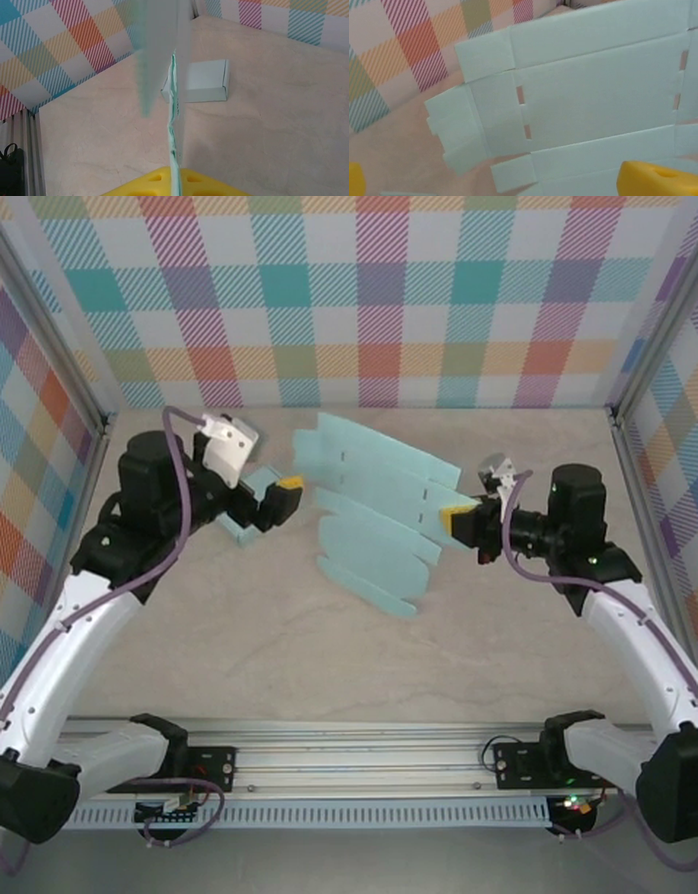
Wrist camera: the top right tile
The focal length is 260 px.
[request] Quick check: fingertips to the paper box sheet at pixel (595,91), along the approach axis, how far? No need to be exact.
[reply] 0.13 meters
[request] which way to nudge the arm for the paper box sheet at pixel (595,91), left or right
[reply] right
